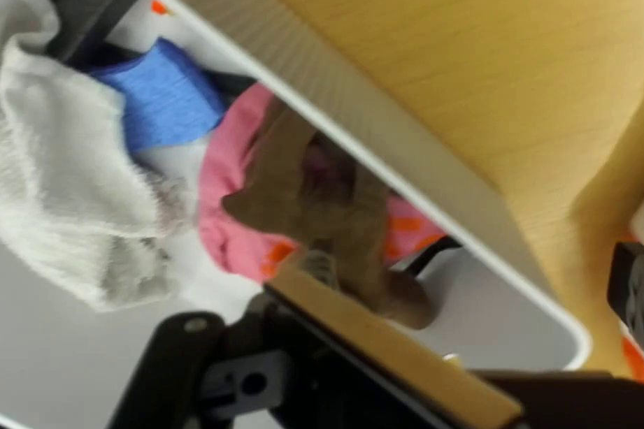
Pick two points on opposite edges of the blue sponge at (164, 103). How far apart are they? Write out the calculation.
Physical span ≈ 6.8 cm
Edge pixels: (140, 56), (184, 143)
Span in the image = √((184 - 140)² + (143 - 56)²) = 97 px
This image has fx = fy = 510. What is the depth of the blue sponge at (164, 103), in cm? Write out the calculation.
Distance from the camera = focal length · physical span / span in the image = 510 · 6.8 / 97 = 35.8 cm
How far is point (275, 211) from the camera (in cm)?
33.9
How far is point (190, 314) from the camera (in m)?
0.103
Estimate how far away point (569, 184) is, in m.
0.406
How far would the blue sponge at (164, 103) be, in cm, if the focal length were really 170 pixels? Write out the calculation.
Distance from the camera = focal length · physical span / span in the image = 170 · 6.8 / 97 = 11.9 cm
